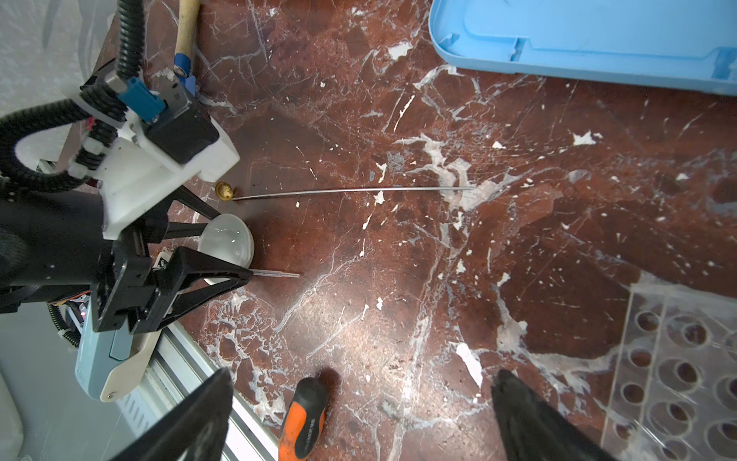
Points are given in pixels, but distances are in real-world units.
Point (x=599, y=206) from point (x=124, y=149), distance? Looks like 288 mm.
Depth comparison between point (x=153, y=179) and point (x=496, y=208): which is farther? Point (x=496, y=208) is further.
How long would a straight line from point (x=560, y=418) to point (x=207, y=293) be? Roughly 235 mm in a straight line.
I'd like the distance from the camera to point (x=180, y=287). Approximately 179 mm.
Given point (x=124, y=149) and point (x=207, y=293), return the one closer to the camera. Pretty sure it's point (x=124, y=149).
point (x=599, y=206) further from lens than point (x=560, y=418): Yep.
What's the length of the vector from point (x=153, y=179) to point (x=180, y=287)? It's about 69 mm.
